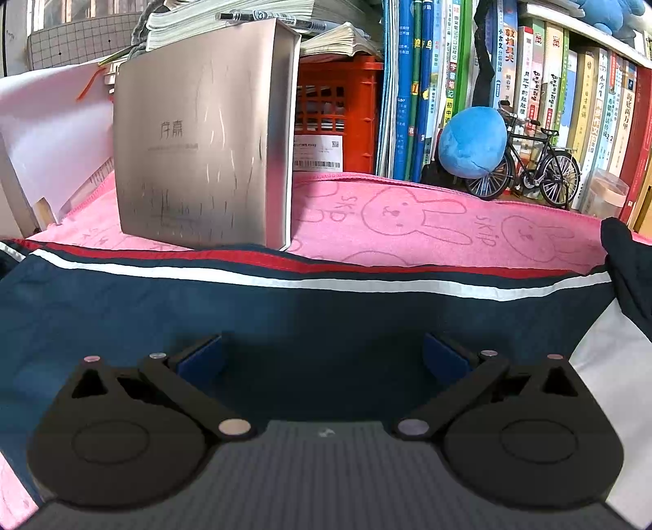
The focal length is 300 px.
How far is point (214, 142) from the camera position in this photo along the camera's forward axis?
0.172 metres

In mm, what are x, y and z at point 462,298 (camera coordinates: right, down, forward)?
(78, 18, 163)

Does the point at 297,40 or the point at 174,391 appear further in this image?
the point at 297,40

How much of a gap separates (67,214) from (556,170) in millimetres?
598

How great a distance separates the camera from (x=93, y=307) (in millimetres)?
167

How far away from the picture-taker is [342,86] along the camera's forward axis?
254mm

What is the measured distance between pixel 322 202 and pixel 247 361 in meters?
0.170

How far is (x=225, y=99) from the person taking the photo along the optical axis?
159mm

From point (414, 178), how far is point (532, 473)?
11.84 inches

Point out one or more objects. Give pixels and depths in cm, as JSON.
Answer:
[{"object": "navy garment", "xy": [285, 322], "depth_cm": 16.0}, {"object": "orange crate", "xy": [338, 110], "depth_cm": 27.1}, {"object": "silver box", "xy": [204, 159], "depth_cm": 17.9}, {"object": "model bicycle", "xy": [538, 167], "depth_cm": 27.4}, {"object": "blue plush", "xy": [473, 143], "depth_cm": 23.6}, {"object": "pink rabbit-print towel", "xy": [428, 228], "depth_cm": 24.5}]

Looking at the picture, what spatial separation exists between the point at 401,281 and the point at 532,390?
0.115m

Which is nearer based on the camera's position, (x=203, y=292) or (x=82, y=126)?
(x=203, y=292)

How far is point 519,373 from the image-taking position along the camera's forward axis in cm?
7.8

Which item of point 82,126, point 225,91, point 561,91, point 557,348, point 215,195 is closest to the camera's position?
point 557,348

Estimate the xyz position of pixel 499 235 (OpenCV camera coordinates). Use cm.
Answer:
(15.1, -2.7, 23.8)

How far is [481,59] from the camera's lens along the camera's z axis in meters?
0.224

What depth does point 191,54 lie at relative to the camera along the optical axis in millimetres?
150

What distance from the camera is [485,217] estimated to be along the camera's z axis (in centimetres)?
25.8
